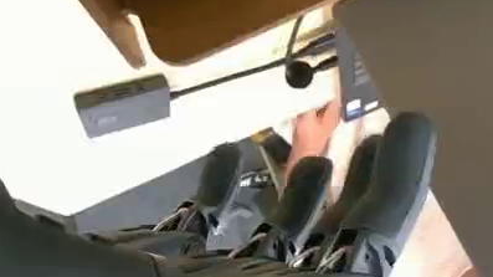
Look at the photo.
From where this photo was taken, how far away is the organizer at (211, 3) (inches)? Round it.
Approximately 7 inches.
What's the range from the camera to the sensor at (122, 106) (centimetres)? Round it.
Approximately 42 centimetres.
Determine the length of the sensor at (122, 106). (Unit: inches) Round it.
Approximately 3 inches.
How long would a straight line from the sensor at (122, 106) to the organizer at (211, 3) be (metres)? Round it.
Approximately 0.28 metres.
